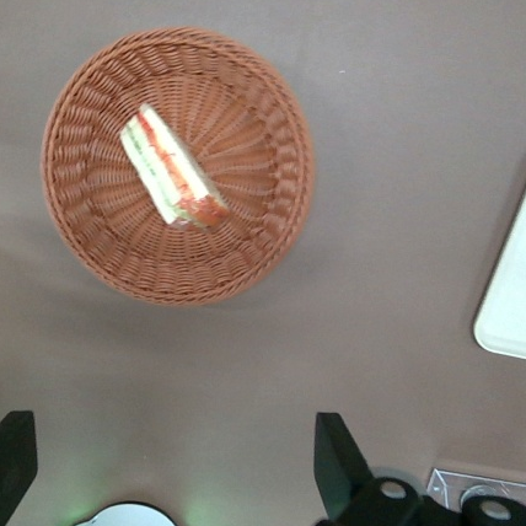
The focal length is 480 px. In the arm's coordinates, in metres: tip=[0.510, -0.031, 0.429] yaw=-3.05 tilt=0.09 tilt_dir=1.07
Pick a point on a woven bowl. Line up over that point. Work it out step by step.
Woven bowl: pixel (251, 132)
Going straight down, the gripper lands at: (220, 226)
Error right in the picture ≈ 0.034 m
Error up in the picture ≈ 0.107 m
Picture right, in the arm's axes = (cos(yaw), sin(yaw)) = (cos(-3.05), sin(-3.05)) = (-0.996, -0.091)
Picture up, in the arm's axes = (-sin(yaw), cos(yaw)) = (0.091, -0.996)
Move = error right × picture right + error up × picture up = 0.034 × (-0.996, -0.091) + 0.107 × (0.091, -0.996) = (-0.024, -0.110) m
Goal = tip + move = (0.510, -0.031) + (-0.024, -0.110) = (0.486, -0.141) m
Length of the move = √((-0.024)² + (-0.110)²) = 0.113 m
Lined up before moving (within 0.02 m)? 0.113 ≥ 0.02, so no
